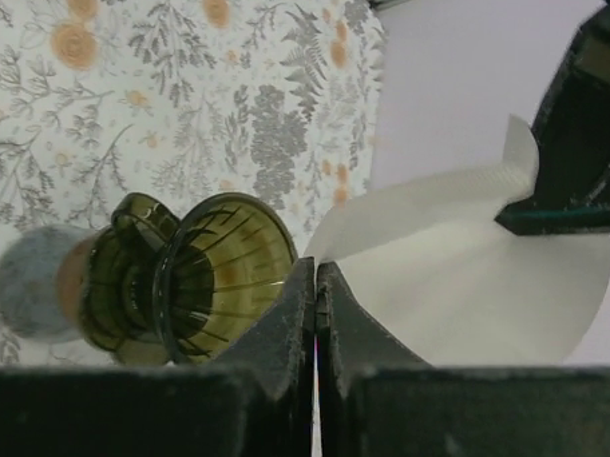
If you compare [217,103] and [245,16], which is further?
[245,16]

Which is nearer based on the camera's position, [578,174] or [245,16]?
[578,174]

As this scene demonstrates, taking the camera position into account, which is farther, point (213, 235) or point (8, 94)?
point (8, 94)

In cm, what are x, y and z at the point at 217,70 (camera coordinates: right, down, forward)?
(-9.3, -16.9, 55.8)

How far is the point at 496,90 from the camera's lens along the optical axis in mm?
721

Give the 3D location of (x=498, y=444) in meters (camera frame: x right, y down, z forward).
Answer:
(0.012, 0.013, 0.031)

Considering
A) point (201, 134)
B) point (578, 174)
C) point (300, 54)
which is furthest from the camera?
point (300, 54)

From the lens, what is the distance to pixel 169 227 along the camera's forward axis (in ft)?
0.837

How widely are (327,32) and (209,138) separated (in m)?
0.290

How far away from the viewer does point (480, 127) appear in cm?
72.0

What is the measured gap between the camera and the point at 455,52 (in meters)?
0.779

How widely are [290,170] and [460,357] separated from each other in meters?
0.488

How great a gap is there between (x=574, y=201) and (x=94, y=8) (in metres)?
0.431

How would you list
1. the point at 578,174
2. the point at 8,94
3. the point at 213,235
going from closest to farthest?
the point at 578,174
the point at 213,235
the point at 8,94

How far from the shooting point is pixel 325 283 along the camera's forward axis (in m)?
0.124

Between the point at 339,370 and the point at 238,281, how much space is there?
0.837ft

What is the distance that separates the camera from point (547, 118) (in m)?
0.138

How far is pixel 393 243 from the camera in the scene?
17.2cm

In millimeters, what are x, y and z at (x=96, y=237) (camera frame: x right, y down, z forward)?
(-116, 5, 295)

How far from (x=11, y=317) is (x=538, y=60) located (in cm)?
68.0

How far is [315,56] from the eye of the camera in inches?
27.63

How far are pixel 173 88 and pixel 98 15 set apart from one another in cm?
9.2

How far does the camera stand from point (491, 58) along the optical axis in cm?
73.8
